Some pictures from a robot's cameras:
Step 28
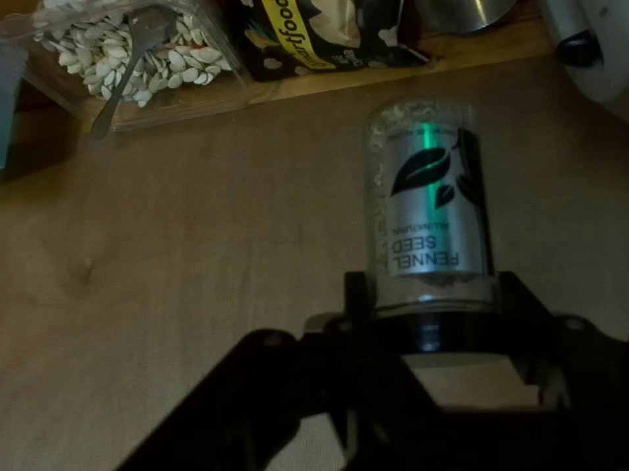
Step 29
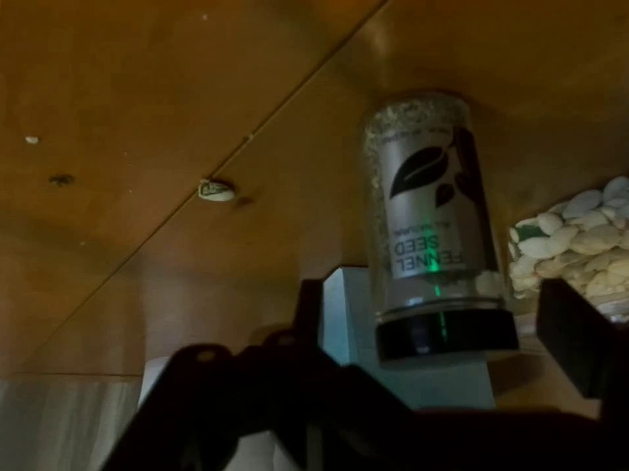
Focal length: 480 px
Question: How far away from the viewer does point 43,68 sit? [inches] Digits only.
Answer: 5.9

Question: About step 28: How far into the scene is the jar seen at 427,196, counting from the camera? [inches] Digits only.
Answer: 6.0

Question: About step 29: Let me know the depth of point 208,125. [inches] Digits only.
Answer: 7.0

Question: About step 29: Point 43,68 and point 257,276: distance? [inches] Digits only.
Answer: 8.8

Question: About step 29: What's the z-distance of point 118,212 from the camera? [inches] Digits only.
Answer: 9.7

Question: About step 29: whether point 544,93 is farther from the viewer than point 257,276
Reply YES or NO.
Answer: NO

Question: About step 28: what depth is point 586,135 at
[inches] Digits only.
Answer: 15.7

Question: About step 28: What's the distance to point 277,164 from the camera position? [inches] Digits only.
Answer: 18.4

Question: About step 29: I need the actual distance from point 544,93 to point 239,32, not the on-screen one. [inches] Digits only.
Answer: 4.2

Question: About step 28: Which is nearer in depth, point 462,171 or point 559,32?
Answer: point 462,171

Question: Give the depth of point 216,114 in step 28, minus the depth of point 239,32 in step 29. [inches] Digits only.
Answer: 14.4

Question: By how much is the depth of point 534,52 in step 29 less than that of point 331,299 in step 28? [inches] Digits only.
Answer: 10.5

